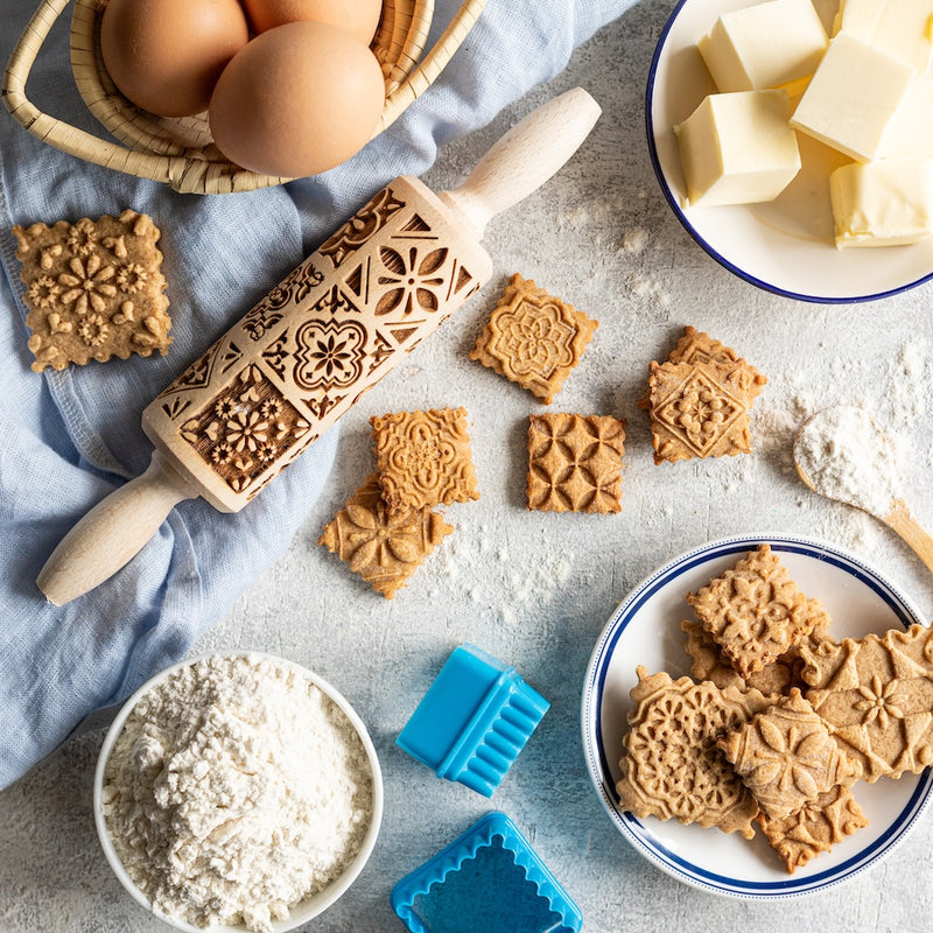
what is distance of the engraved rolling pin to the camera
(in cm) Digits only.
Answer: 44.8
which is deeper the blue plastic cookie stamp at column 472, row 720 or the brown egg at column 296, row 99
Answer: blue plastic cookie stamp
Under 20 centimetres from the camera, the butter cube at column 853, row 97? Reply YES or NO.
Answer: NO
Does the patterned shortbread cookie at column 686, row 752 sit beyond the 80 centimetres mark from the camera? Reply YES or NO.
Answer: NO
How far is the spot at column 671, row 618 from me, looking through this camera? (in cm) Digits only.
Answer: 49.5
